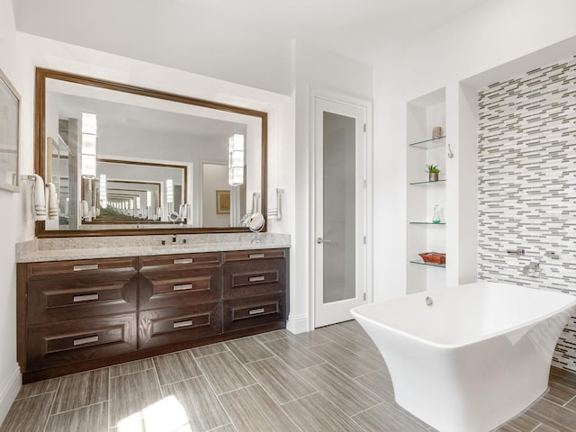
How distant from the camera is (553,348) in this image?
6.77 ft

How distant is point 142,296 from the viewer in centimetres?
255

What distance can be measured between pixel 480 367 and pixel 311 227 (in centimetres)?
196

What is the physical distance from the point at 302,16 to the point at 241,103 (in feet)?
3.45

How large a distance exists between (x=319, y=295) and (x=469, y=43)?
8.88 ft

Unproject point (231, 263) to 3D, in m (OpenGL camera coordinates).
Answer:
(-0.53, -0.44, -2.96)

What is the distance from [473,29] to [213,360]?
11.5 ft

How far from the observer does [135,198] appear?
3.08 meters

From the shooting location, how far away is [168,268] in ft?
8.72

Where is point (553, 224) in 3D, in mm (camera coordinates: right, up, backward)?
(2068, -67, -2459)

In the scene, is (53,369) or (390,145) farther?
(390,145)

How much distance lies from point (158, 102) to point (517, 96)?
326 centimetres

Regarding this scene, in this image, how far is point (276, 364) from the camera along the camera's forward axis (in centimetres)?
251

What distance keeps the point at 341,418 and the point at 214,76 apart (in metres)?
2.79

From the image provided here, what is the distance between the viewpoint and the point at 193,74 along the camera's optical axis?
108 inches

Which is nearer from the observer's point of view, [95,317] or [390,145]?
[95,317]

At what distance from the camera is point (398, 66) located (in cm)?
343

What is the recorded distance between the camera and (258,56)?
9.97ft

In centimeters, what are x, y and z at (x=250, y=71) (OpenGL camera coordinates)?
(-36, 137, -300)

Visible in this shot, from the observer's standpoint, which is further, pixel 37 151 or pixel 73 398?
pixel 37 151

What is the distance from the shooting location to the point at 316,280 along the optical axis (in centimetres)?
333

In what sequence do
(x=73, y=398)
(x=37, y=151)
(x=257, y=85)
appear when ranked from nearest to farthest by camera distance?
(x=73, y=398)
(x=37, y=151)
(x=257, y=85)

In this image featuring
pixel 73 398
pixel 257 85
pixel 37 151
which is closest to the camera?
pixel 73 398
